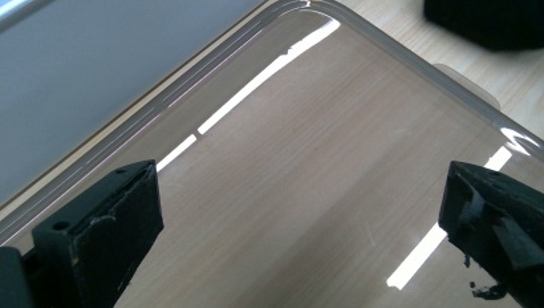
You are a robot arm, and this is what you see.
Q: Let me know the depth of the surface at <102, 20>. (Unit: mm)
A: 110 millimeters
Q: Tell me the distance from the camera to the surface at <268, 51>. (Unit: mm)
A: 175 millimeters
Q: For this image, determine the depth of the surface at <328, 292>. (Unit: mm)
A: 129 millimeters
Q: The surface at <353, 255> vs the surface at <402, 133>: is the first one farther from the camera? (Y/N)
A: N
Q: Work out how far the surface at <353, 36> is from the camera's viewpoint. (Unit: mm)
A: 178 millimeters
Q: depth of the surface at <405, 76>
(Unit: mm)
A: 167 millimeters
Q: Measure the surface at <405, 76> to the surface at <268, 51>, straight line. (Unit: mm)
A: 82 millimeters
